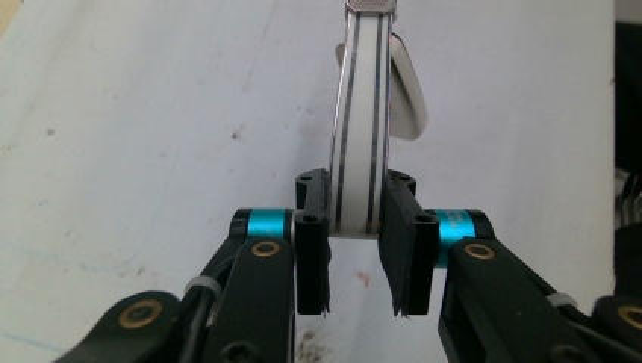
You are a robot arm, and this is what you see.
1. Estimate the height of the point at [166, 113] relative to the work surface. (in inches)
0 inches
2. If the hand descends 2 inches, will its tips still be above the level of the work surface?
yes
